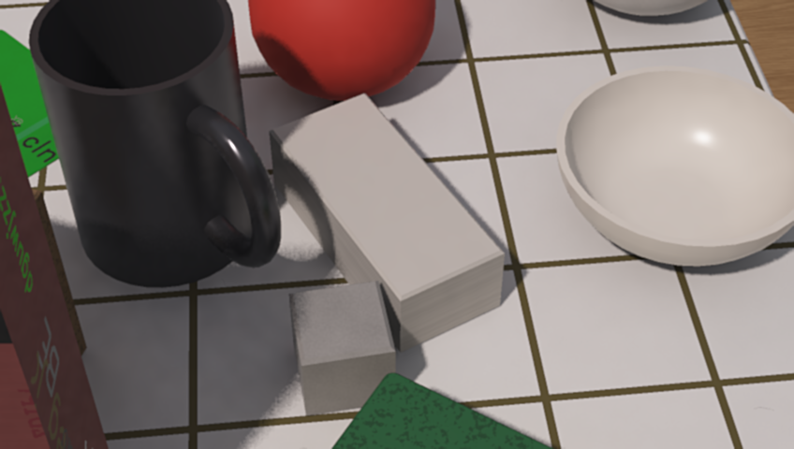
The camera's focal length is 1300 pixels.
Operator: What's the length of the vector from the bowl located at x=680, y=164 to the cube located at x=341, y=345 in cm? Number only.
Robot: 17.1
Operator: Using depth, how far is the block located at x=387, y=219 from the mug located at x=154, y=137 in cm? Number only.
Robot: 8.6
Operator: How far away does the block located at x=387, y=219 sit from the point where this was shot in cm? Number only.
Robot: 45.4
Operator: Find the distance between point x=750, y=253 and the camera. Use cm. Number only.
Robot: 45.5
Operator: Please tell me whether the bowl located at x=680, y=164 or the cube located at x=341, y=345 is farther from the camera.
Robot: bowl
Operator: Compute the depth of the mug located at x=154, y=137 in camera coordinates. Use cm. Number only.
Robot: 41.9
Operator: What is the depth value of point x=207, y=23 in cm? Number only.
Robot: 45.3
